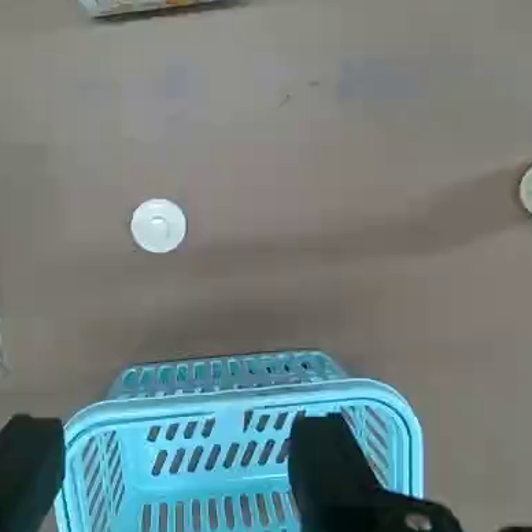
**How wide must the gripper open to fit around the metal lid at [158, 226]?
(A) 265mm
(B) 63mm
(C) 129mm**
(B)

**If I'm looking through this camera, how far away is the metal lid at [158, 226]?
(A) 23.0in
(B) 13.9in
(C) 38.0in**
(A)

